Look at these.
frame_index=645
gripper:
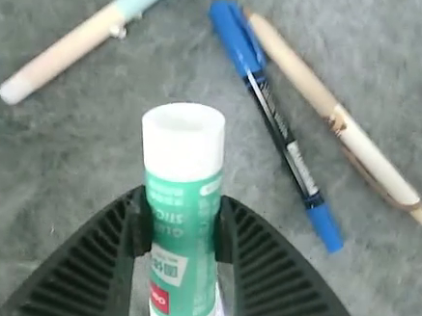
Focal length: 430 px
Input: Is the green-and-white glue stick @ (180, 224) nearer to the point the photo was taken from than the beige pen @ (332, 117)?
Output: Yep.
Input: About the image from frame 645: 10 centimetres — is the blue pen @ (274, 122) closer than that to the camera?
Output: Nope.
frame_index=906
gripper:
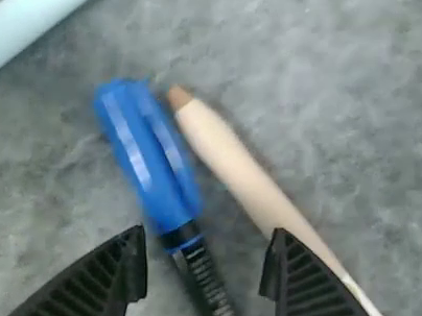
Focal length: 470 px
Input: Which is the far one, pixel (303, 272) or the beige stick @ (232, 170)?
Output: beige stick @ (232, 170)
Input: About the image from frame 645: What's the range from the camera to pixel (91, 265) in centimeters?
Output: 10.0
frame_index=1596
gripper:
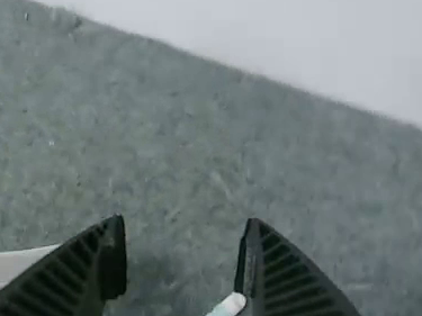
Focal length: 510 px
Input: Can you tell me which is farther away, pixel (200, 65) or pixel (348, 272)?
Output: pixel (200, 65)
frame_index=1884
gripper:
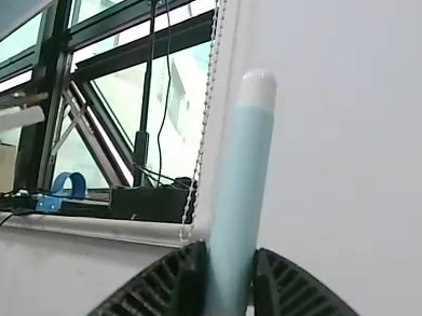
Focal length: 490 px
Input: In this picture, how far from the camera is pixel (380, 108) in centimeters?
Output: 47.6
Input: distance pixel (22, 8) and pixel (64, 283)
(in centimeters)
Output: 62.8
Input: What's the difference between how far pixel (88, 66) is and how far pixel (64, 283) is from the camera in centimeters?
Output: 24.4
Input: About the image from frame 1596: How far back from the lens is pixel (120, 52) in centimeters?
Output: 49.7
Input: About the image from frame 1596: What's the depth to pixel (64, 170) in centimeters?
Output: 41.5
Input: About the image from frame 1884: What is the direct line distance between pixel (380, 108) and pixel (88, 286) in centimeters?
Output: 56.8
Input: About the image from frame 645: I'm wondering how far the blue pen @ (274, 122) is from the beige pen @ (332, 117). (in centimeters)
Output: 3.0
